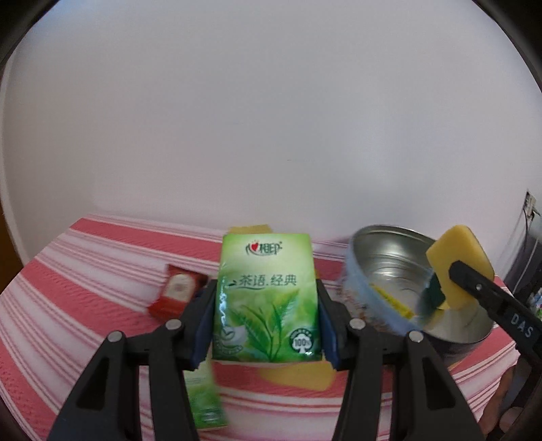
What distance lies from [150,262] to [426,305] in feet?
1.386

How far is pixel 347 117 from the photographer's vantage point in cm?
28.0

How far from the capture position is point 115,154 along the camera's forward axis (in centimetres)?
32.4

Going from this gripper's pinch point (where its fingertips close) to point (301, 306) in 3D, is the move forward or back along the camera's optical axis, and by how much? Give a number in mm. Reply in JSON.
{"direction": "back", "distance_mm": 40}

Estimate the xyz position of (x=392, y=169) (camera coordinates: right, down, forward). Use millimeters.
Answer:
(225, -112, 310)

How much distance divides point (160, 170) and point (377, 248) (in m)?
0.410

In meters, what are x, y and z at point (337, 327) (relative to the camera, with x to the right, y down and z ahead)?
(0.028, 0.038, 0.073)

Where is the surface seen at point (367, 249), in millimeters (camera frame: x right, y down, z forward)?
(155, 28, 294)

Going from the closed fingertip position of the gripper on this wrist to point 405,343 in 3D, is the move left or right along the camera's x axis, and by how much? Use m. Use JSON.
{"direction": "right", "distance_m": 0.055}

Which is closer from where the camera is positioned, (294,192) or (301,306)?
(301,306)

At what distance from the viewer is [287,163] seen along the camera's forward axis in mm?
324

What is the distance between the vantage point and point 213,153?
32.2 cm

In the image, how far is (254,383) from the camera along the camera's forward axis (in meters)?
0.144

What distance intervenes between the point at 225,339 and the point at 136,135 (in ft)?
1.304

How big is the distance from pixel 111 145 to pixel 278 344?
46.5 centimetres

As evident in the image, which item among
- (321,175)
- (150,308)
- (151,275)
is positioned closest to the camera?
(150,308)

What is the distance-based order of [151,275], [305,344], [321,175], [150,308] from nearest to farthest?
[305,344] < [150,308] < [151,275] < [321,175]

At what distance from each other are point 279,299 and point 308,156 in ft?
0.914

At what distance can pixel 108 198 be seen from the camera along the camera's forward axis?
37.0 centimetres

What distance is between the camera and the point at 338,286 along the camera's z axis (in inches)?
10.31

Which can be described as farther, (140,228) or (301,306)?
(140,228)

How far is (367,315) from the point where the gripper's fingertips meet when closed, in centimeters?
12.4

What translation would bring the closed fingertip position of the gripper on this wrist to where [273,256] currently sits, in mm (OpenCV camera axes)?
(4, -22, -25)

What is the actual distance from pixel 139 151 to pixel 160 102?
10.2cm

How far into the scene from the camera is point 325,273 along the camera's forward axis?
0.959ft

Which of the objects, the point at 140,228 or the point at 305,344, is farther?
the point at 140,228

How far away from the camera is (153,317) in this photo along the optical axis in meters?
0.180
